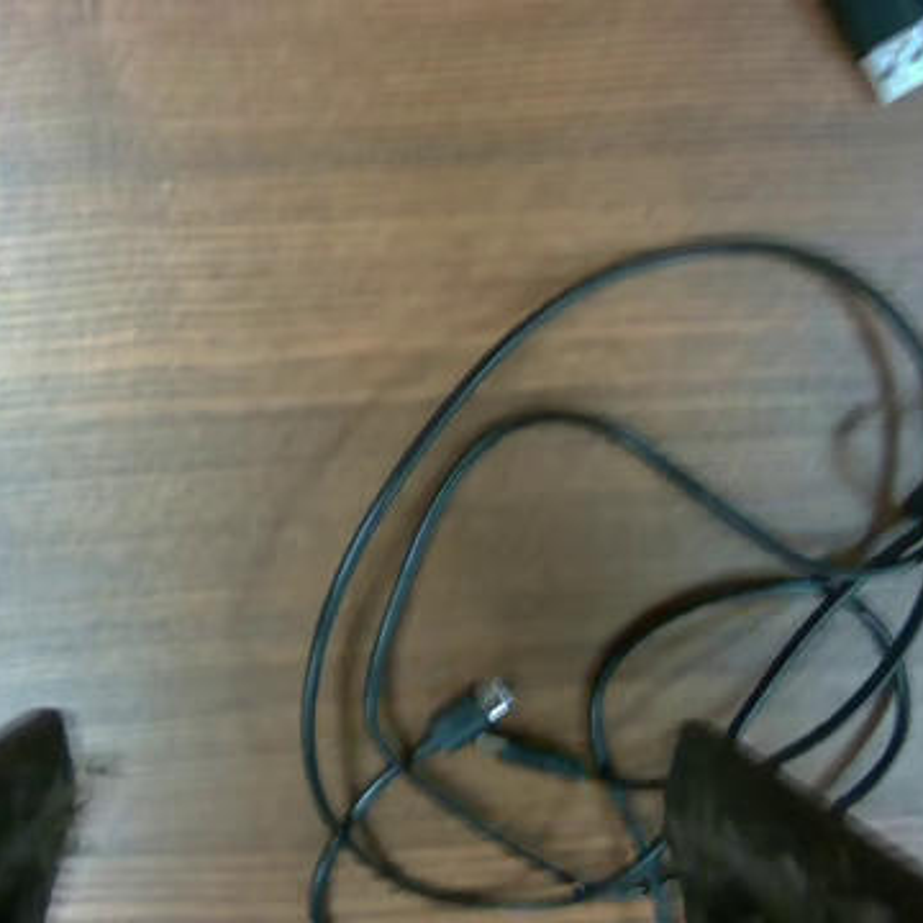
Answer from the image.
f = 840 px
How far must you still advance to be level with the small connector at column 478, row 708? 9.4 cm
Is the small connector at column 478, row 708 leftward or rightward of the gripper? right
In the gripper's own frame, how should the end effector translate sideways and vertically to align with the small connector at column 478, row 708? right 2.6 cm, down 7.8 cm
